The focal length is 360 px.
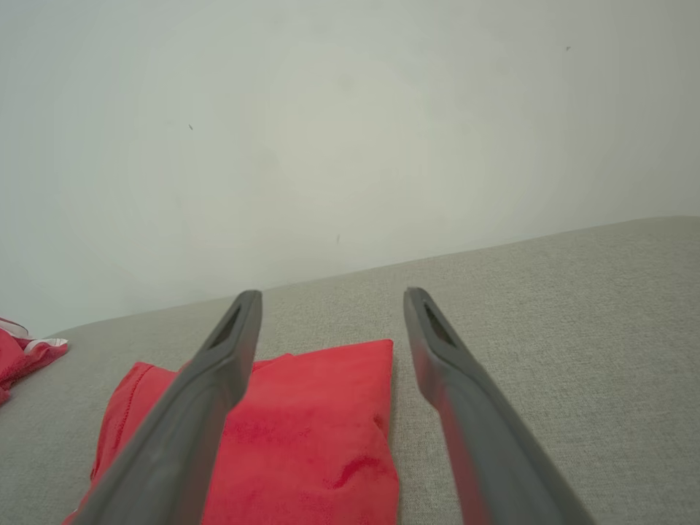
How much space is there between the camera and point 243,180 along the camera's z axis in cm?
62.5

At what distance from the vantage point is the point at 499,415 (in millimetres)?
66

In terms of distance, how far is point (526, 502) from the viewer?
0.051 meters

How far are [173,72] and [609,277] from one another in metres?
0.656

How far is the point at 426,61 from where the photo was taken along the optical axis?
0.523m

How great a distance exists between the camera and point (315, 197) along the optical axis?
2.029 feet

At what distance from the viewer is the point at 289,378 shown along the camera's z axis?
10.02 inches

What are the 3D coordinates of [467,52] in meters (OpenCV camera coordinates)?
(0.163, -0.290, 0.512)

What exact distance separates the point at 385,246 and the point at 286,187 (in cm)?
19.8

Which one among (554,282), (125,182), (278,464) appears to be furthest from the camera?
(125,182)

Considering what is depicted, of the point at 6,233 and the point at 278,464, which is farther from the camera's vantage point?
the point at 6,233

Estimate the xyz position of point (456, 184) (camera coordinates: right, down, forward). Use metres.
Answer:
(0.168, -0.124, 0.578)

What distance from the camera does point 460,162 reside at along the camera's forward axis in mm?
566

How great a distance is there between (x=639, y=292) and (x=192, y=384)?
1.158 ft

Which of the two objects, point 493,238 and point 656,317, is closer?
point 656,317

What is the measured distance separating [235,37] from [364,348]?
0.520 m

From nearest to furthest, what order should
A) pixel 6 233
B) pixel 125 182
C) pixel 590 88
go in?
pixel 590 88 < pixel 125 182 < pixel 6 233

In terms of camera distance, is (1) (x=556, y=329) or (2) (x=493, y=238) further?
(2) (x=493, y=238)

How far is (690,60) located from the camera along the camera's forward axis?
47.5cm

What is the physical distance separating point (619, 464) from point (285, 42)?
60.8 cm

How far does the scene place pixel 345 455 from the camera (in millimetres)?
184

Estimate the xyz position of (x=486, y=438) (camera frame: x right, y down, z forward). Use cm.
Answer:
(2.5, 3.2, 6.3)

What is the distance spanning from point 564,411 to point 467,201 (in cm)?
42.3
